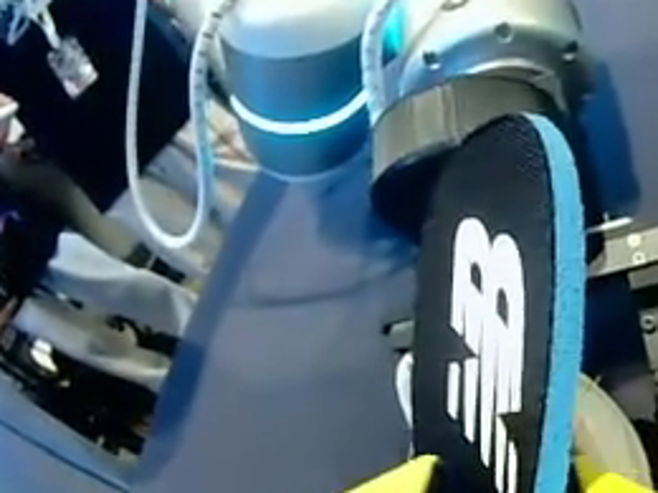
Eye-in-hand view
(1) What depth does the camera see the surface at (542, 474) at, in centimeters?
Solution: That's 8 cm.
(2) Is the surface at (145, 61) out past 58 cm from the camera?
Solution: yes
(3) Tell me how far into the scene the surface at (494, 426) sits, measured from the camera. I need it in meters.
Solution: It's roughly 0.09 m from the lens.
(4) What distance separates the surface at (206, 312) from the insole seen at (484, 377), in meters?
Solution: ~0.45 m
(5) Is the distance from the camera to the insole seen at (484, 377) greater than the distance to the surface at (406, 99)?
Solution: no
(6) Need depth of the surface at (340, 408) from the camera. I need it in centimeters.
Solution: Approximately 32 cm.
